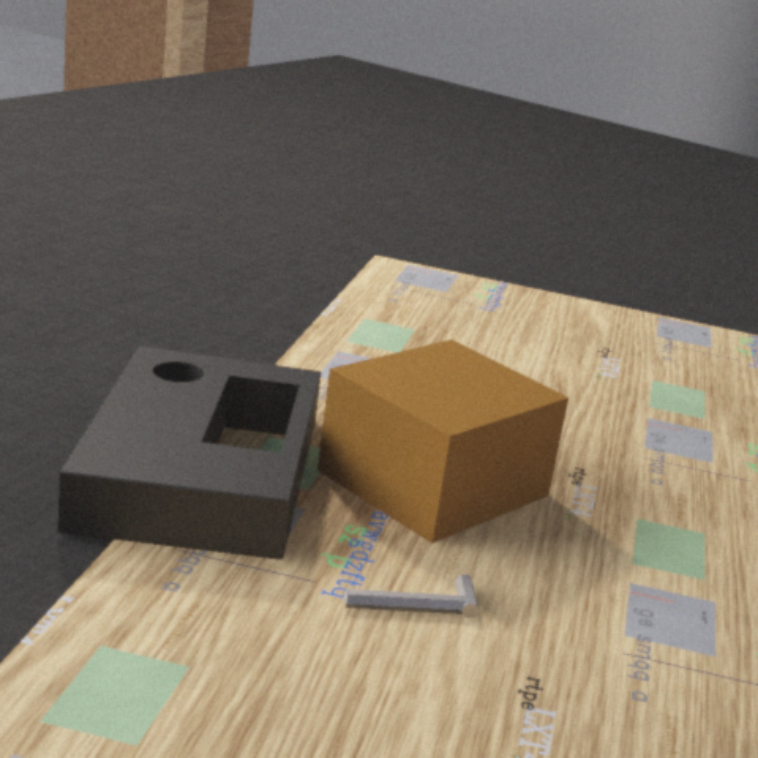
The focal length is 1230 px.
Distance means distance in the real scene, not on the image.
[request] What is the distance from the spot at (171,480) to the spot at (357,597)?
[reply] about 8 centimetres
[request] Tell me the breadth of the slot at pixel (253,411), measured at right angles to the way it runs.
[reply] about 3 centimetres
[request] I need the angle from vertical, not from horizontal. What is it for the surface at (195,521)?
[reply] about 0°
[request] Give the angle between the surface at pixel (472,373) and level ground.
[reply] about 0°
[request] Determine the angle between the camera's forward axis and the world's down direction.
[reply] about 67°
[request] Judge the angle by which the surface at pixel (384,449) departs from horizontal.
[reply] about 90°
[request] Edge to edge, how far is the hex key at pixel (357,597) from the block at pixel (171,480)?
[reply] about 3 centimetres
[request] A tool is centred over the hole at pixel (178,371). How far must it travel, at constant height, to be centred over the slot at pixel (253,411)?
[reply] about 5 centimetres
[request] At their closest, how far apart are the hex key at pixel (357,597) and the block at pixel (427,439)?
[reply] about 3 centimetres
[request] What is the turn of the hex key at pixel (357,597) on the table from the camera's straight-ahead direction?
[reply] about 83°
